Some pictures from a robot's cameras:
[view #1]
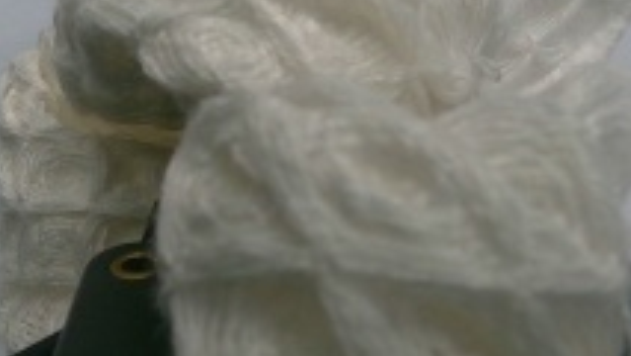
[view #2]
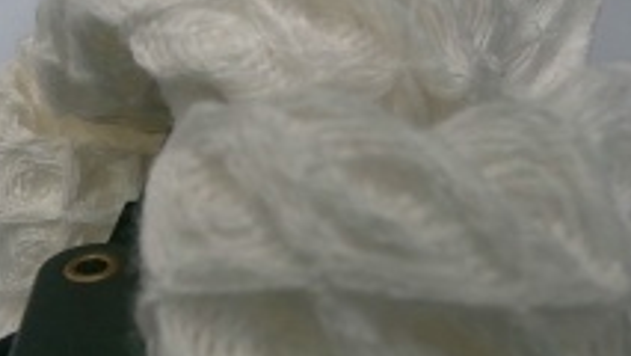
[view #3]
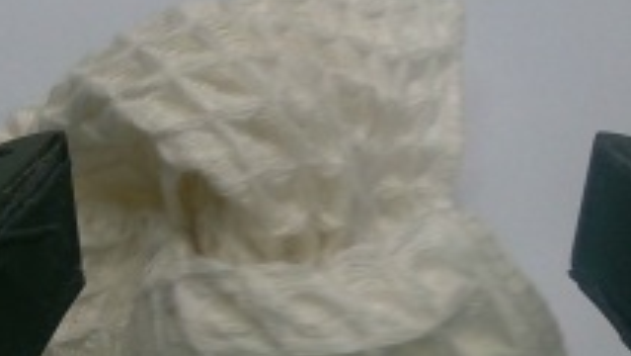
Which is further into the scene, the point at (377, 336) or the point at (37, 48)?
The point at (37, 48) lies farther out.
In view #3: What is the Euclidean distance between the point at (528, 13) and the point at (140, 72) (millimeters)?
I'd say 145 millimetres.
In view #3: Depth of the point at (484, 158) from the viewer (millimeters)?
Close to 188 millimetres.
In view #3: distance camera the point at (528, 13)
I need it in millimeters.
Around 214 millimetres.
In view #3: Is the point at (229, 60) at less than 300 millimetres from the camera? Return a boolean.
True
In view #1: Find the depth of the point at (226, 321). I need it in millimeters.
Estimated at 62 millimetres.
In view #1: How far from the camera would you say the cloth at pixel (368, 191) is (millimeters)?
Around 60 millimetres.
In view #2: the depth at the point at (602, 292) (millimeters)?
Its depth is about 62 millimetres.
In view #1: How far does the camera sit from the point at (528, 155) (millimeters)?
64 millimetres, roughly.
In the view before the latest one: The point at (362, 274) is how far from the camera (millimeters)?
Approximately 59 millimetres.
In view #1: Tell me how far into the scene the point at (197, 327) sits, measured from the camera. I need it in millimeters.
Roughly 62 millimetres from the viewpoint.
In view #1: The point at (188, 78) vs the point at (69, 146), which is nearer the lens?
That's the point at (188, 78).
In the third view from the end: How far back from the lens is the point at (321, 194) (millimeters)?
Around 61 millimetres.
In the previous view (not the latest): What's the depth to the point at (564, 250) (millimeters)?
It's roughly 61 millimetres from the lens.
